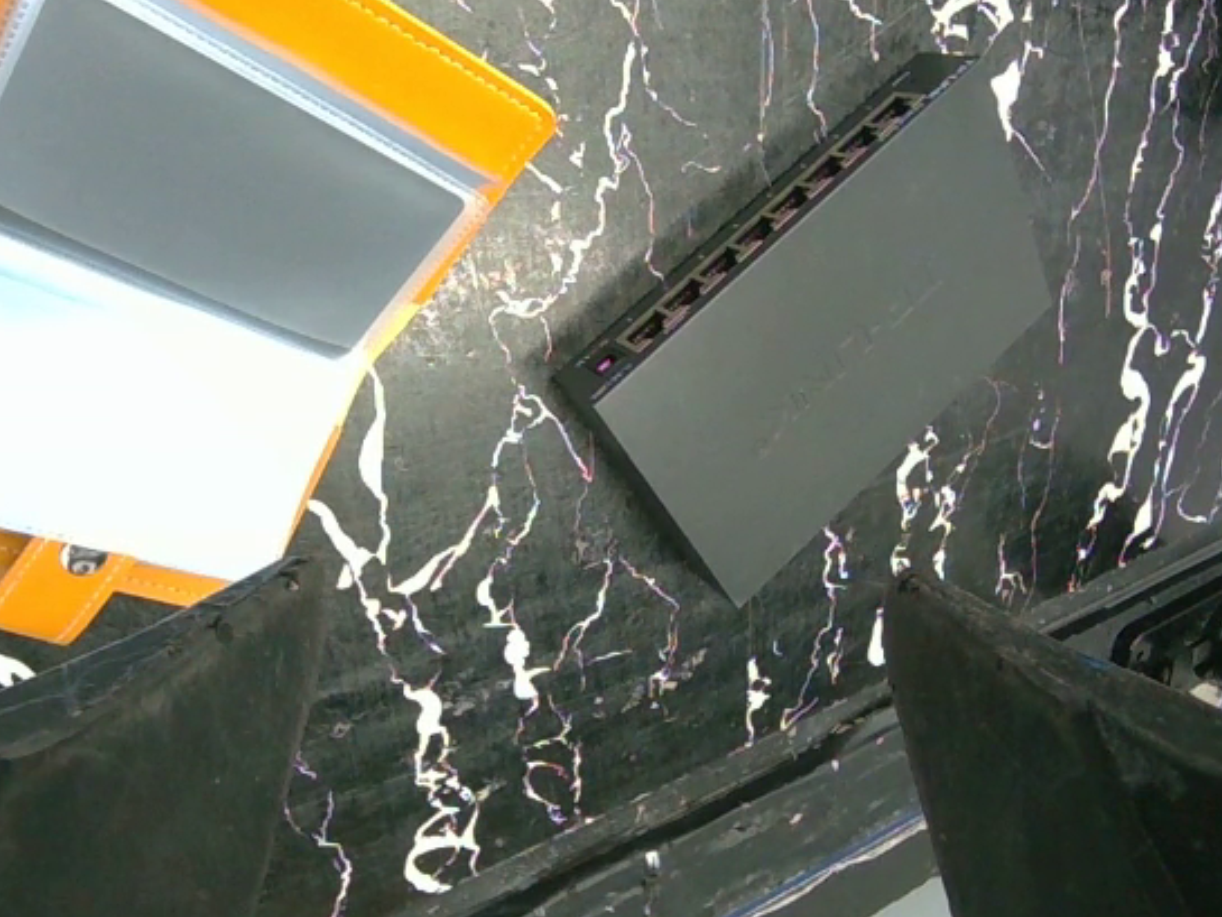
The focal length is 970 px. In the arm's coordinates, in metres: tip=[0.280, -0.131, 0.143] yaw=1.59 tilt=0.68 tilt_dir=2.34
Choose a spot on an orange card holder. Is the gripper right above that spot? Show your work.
Orange card holder: at (418, 99)
Going straight down, the gripper lands at: (365, 367)
Gap right in the picture ≈ 0.008 m
Gap up in the picture ≈ 0.064 m
Picture right, in the arm's axes = (cos(yaw), sin(yaw)) = (cos(1.59), sin(1.59)) = (-0.019, 1.000)
Picture up, in the arm's axes = (-sin(yaw), cos(yaw)) = (-1.000, -0.019)
Move = gap right * picture right + gap up * picture up = 0.008 * (-0.019, 1.000) + 0.064 * (-1.000, -0.019) = (-0.064, 0.007) m
Goal = tip + move = (0.280, -0.131) + (-0.064, 0.007) = (0.216, -0.124) m
Length of the move = sqrt((-0.064)^2 + 0.007^2) = 0.064 m
Lined up (within 0.02 m)? 0.064 >= 0.02, so no
